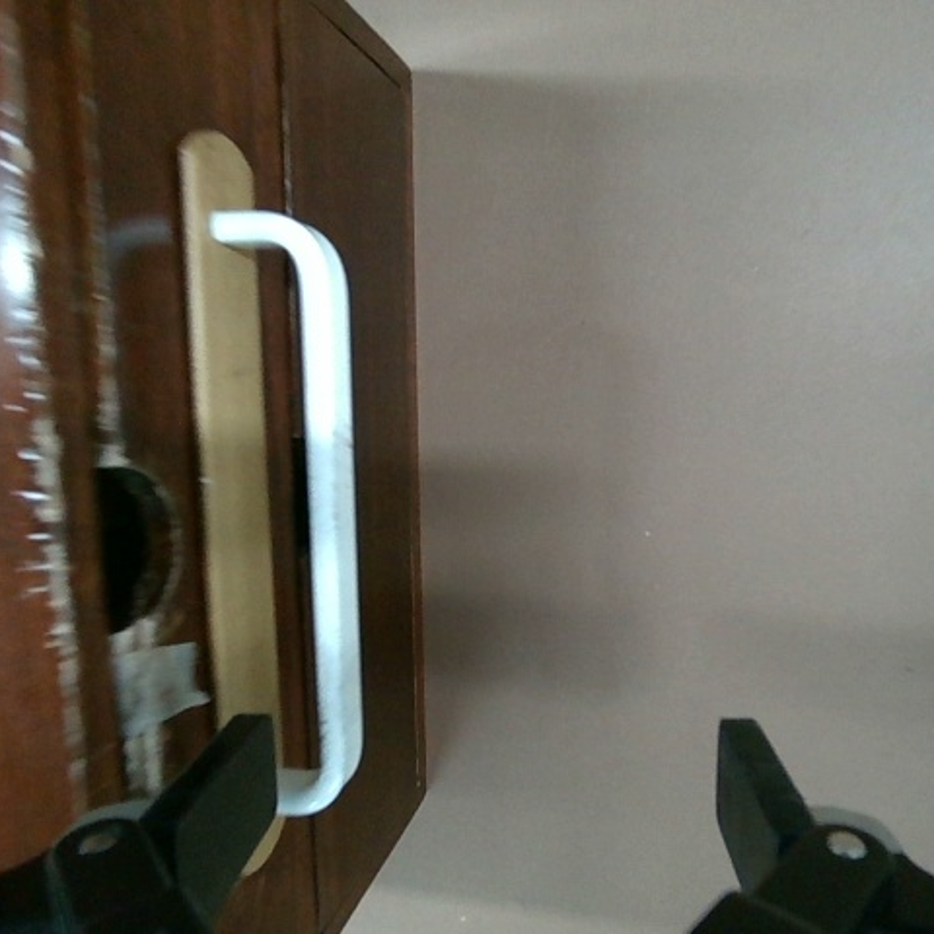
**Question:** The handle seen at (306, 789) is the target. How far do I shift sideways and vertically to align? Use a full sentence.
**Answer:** The end effector points straight at the handle seen at (306, 789) after shifting 5.8 cm to the left and 3.3 cm down.

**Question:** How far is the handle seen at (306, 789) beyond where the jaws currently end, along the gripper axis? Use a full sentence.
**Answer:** Ignoring sideways offset, the handle seen at (306, 789) is ahead of the fingertips along the tool axis by 4.9 cm.

